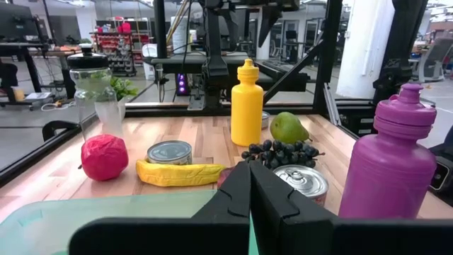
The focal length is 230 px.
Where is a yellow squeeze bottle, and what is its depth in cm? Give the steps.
Position in the image: (245, 91)
Endpoints: (246, 145), (248, 59)
Size in pixels = sqrt((248 - 246)**2 + (145 - 59)**2) = 86 px
Physical size ~ 19.6 cm
Distance = focal length * physical size / size in pixels = 230 * 19.6 / 86 = 52.4 cm
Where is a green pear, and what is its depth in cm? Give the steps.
Position in the image: (288, 131)
Endpoints: (275, 139), (299, 121)
Size in pixels = sqrt((299 - 275)**2 + (139 - 121)**2) = 30 px
Physical size ~ 7.0 cm
Distance = focal length * physical size / size in pixels = 230 * 7.0 / 30 = 53.7 cm
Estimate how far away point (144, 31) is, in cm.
442.6
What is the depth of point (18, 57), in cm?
360.9
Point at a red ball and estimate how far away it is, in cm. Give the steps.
Position in the image: (104, 151)
Endpoints: (104, 134), (104, 180)
Size in pixels = 180 - 134 = 46 px
Physical size ~ 7.8 cm
Distance = focal length * physical size / size in pixels = 230 * 7.8 / 46 = 39.0 cm
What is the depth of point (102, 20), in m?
4.239
